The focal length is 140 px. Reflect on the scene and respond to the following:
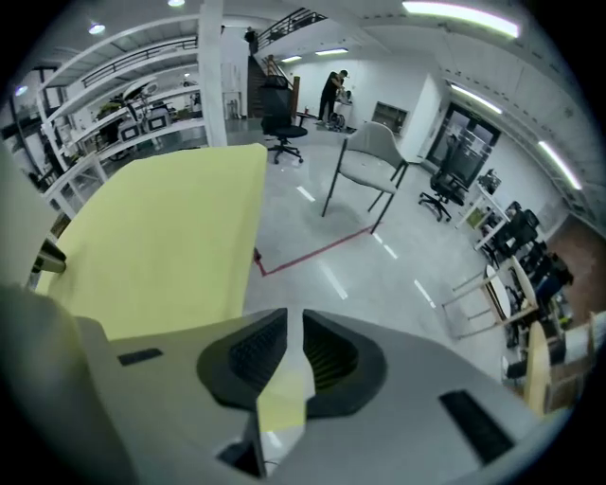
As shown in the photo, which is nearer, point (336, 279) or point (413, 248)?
point (336, 279)

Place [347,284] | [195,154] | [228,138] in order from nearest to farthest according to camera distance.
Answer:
[195,154]
[347,284]
[228,138]

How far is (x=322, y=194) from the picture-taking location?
1466 mm

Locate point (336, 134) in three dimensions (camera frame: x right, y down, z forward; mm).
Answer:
(966, -2467, 2765)

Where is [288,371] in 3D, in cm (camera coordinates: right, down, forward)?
(-3.1, 64.4, 56.2)

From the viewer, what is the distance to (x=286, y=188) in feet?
4.812

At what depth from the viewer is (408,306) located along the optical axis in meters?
0.805

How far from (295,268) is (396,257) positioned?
0.867 meters

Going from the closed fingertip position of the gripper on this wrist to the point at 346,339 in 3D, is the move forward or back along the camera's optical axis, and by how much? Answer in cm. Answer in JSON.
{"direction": "back", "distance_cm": 3.6}

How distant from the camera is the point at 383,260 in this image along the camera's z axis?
1018mm

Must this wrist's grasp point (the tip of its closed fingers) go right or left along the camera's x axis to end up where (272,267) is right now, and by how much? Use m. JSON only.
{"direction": "left", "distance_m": 0.137}

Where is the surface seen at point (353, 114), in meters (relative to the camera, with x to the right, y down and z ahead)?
(1.600, -3.470, 2.933)

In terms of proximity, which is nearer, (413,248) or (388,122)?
(413,248)

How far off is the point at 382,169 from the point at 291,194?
2.228 m

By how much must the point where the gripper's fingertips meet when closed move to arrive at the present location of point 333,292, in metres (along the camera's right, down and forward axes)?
(0.248, 0.258, 0.729)

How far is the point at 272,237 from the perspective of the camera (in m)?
1.045

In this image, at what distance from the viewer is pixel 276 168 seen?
1737 mm

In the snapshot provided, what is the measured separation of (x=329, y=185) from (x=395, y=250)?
1.028m

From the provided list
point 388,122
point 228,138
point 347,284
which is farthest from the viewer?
point 388,122

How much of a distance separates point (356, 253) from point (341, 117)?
3517 mm

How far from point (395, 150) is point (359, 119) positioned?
336.6 cm

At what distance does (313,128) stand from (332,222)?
8.989 ft

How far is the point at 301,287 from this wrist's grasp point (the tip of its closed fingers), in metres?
0.765

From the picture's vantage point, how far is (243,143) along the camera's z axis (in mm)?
2068

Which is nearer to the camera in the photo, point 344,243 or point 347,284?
point 347,284

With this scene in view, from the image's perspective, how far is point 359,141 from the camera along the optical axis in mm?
956

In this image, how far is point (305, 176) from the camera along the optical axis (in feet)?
5.485
